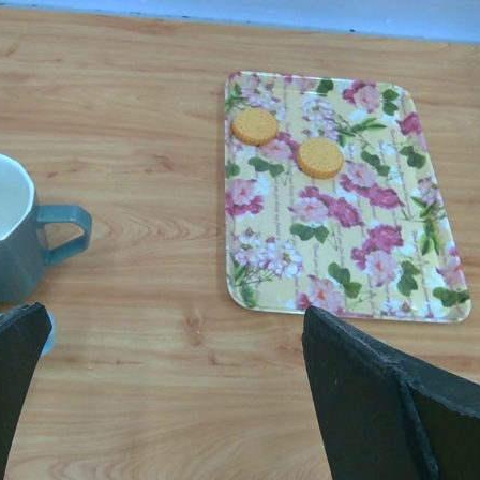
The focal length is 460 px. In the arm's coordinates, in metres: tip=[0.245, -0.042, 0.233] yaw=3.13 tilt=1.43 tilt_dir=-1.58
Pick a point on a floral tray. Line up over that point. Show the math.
Floral tray: at (340, 243)
Where the gripper would land: (159, 442)
Gap right in the image ~ 0.164 m
Gap up in the image ~ 0.178 m
Image right, in the arm's axes = (cos(yaw), sin(yaw)) = (cos(3.13), sin(3.13)) = (-1.000, 0.012)
Image up, in the arm's axes = (-sin(yaw), cos(yaw)) = (-0.012, -1.000)
Move = gap right * image right + gap up * image up = 0.164 * (-1.000, 0.012) + 0.178 * (-0.012, -1.000) = (-0.166, -0.176) m
Target = tip + move = (0.245, -0.042) + (-0.166, -0.176) = (0.079, -0.218) m
Distance to move = sqrt((-0.166)**2 + (-0.176)**2) = 0.242 m
Lined up before moving (within 0.02 m)? 0.242 >= 0.02, so no
